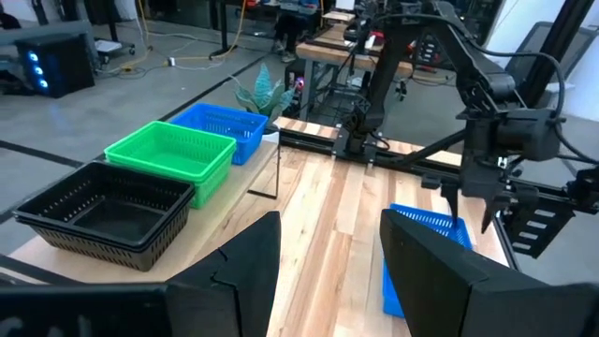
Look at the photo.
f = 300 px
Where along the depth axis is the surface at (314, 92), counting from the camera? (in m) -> About 2.500 m.
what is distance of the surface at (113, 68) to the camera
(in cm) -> About 322.6 cm.
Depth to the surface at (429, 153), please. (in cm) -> About 82.1 cm.
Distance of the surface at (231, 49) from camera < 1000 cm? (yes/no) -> Yes.
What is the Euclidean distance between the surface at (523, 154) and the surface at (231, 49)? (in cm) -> About 440.1 cm.
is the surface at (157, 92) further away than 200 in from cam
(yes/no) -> No.
